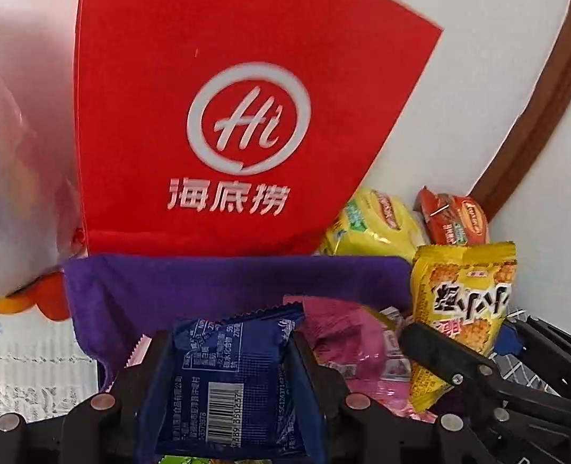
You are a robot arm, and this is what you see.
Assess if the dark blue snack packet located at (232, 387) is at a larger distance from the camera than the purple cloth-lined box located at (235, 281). No
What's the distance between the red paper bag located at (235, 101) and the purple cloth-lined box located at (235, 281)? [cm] 15.3 centimetres
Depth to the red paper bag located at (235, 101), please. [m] 0.194 metres
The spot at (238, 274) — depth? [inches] 11.0 inches
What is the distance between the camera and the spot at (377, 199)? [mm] 430 millimetres
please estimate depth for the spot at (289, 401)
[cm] 10.4 centimetres
